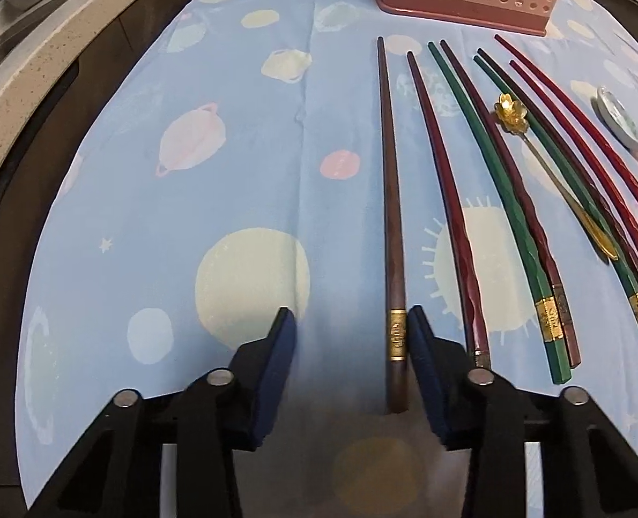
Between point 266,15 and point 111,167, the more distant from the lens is point 266,15.
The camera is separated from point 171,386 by 0.119 meters.
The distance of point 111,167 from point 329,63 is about 0.156 meters.
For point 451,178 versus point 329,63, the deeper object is point 329,63.
